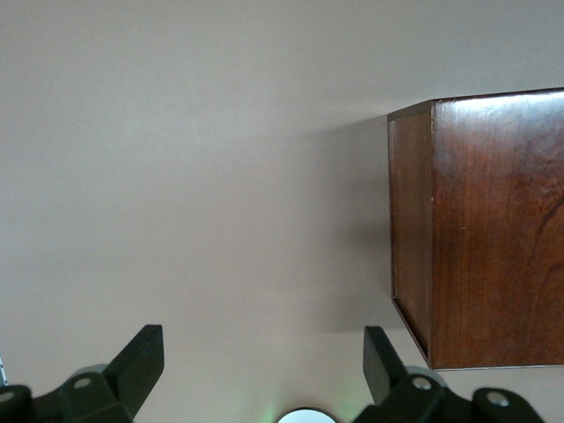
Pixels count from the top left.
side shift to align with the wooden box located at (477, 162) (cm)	right: 23
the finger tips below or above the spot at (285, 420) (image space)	above
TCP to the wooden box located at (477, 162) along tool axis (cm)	24
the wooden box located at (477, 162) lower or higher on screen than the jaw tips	higher
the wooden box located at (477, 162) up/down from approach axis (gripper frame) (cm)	up: 10
